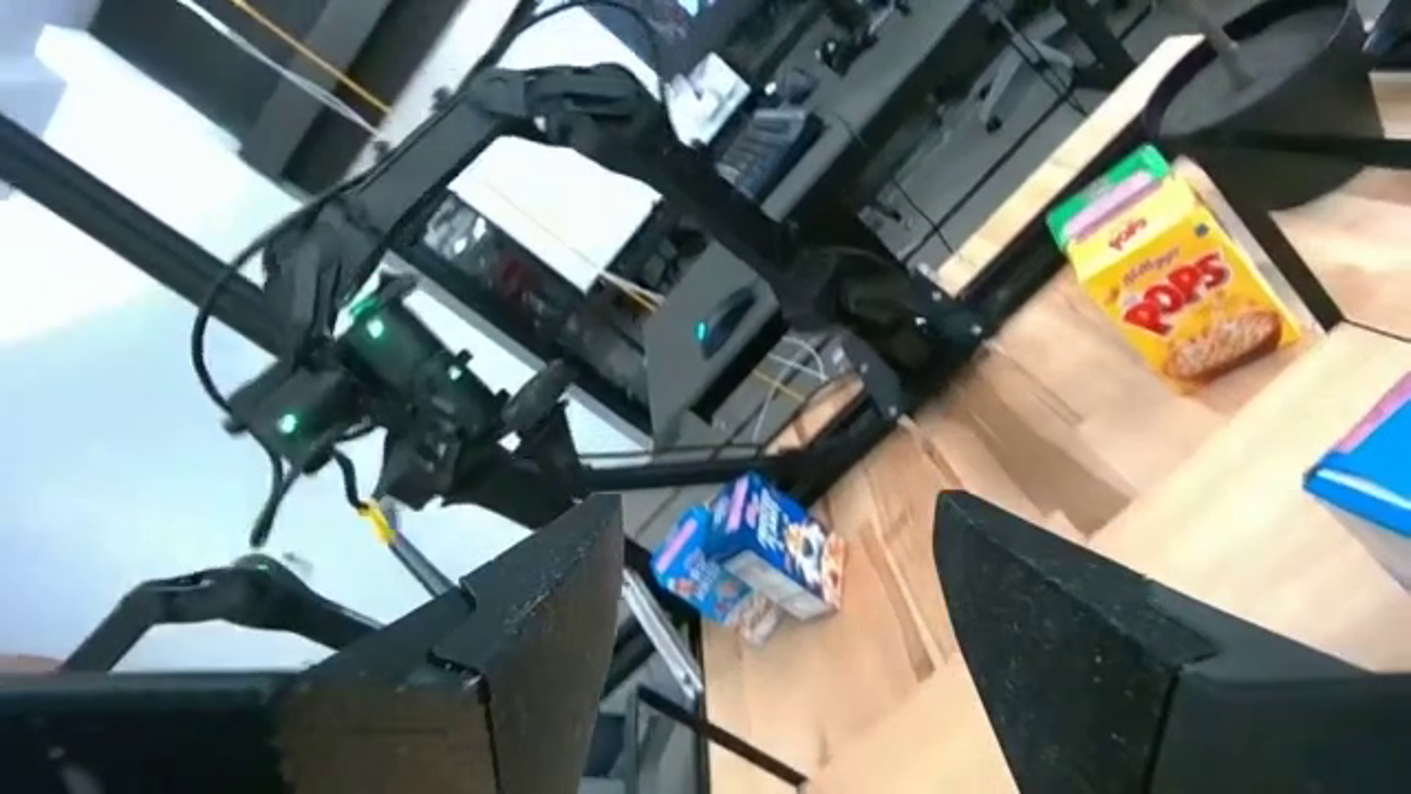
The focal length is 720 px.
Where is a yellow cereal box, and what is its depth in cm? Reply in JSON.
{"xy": [1162, 267], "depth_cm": 40.9}
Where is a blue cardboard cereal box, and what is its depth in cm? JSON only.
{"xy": [772, 543], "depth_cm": 58.8}
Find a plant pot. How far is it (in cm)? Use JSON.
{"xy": [1306, 98], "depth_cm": 42.4}
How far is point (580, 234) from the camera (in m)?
3.337
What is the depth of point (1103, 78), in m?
2.706
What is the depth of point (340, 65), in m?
3.198
